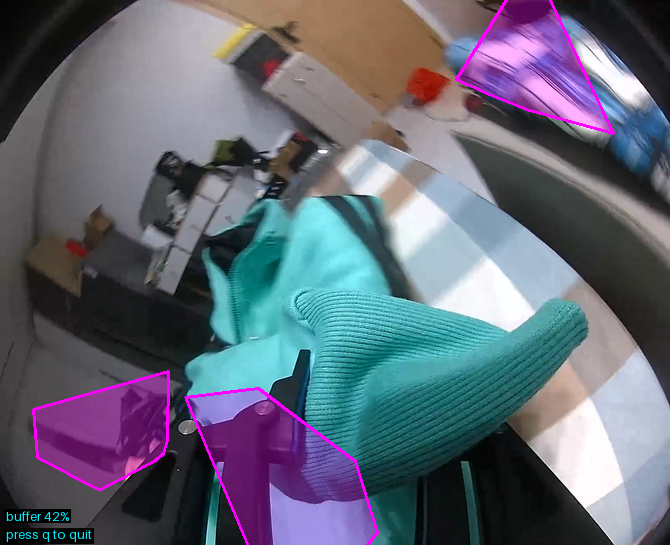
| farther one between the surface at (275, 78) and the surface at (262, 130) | the surface at (262, 130) |
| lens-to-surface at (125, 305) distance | 147.9 cm |
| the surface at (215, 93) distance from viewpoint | 113.0 cm |
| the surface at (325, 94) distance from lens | 97.8 cm |
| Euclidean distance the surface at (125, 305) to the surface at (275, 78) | 185.6 cm |
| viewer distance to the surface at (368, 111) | 108.0 cm |
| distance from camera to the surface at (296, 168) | 109.2 cm |
